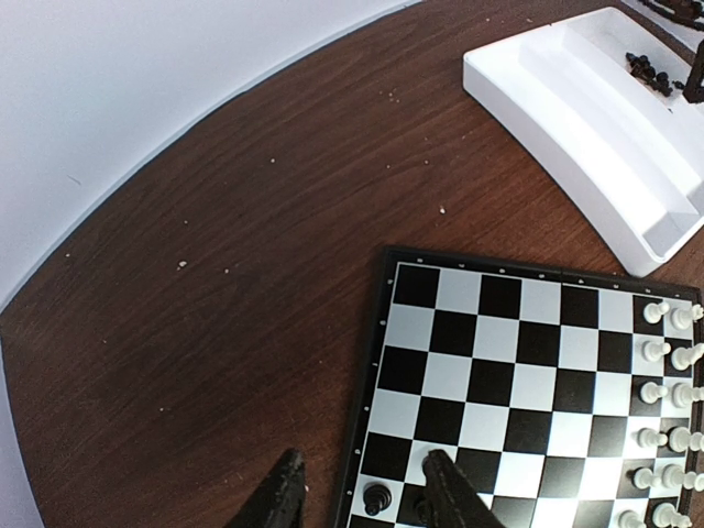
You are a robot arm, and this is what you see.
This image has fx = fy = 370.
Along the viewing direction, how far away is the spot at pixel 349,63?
0.396 m

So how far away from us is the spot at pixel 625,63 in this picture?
0.331 m

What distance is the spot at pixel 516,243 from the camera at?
0.287 m

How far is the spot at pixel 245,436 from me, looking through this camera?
0.272 m

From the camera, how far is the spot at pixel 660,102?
0.270 m

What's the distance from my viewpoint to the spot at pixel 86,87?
0.304 m

